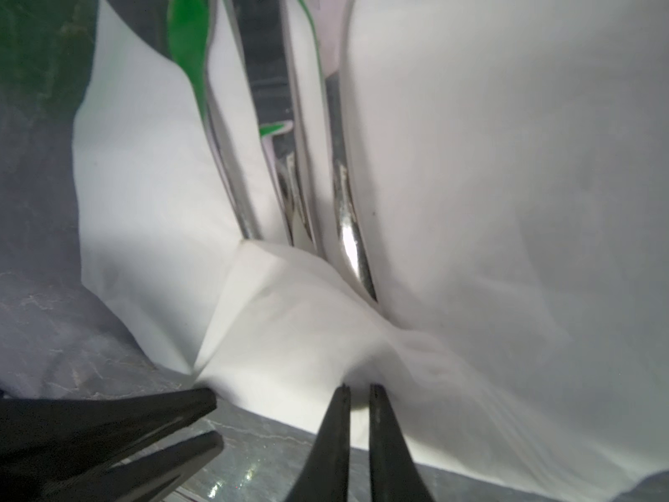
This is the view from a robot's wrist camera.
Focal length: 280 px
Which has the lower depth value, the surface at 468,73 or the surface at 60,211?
In the comparison between the surface at 468,73 and the surface at 60,211, the closer to the camera is the surface at 468,73.
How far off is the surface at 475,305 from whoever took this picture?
The surface at 475,305 sits 7.2 centimetres from the camera.
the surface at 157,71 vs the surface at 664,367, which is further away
Comparing the surface at 157,71 with the surface at 664,367, the object at greater depth is the surface at 157,71.
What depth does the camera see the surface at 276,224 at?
The camera's distance to the surface at 276,224 comes out to 9.0 centimetres.
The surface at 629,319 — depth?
The distance between the lens and the surface at 629,319 is 5.8 centimetres.
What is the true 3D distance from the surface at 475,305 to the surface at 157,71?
The distance separating the surface at 475,305 and the surface at 157,71 is roughly 11.1 centimetres.
